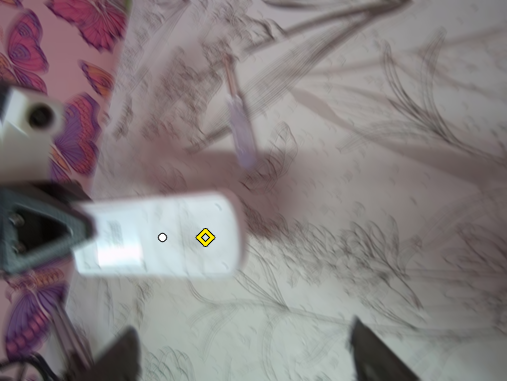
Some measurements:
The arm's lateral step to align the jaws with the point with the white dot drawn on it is 55 mm to the left.
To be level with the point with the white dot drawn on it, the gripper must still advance 87 mm.
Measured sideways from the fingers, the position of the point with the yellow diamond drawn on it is 23 mm to the left.
